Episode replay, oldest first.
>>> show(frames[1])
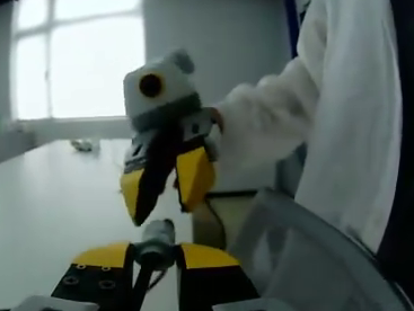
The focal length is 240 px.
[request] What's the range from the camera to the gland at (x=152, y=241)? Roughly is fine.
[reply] roughly 110 mm
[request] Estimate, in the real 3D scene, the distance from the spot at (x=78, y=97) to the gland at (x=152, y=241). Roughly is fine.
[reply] roughly 2584 mm
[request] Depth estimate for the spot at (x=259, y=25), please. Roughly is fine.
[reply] roughly 2219 mm
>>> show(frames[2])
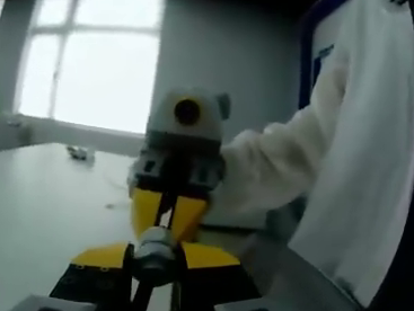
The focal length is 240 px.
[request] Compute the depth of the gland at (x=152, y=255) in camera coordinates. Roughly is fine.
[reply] roughly 106 mm
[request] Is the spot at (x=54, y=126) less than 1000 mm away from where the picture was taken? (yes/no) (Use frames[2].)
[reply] no
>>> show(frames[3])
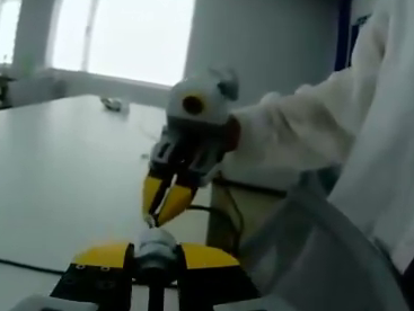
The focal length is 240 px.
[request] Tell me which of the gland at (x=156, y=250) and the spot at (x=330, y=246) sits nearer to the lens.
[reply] the gland at (x=156, y=250)
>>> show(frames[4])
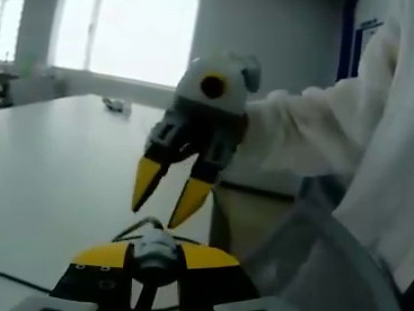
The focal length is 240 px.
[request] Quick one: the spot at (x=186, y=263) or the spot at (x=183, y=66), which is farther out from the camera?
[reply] the spot at (x=183, y=66)
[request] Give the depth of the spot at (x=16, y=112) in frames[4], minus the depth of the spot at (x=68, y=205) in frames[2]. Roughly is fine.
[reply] 239 mm
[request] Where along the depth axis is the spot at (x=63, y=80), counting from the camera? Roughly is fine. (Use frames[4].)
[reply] roughly 2302 mm
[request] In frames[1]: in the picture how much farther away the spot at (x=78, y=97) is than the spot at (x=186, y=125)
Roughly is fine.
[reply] roughly 2007 mm
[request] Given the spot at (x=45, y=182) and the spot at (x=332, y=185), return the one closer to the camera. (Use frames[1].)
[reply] the spot at (x=332, y=185)
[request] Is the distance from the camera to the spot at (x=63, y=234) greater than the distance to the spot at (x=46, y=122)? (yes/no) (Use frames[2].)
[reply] no
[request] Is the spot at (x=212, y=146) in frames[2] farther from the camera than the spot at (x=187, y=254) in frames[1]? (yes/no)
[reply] yes
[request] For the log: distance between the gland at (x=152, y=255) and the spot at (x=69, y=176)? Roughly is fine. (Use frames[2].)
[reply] roughly 1151 mm
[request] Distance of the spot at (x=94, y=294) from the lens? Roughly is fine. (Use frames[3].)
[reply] roughly 65 mm
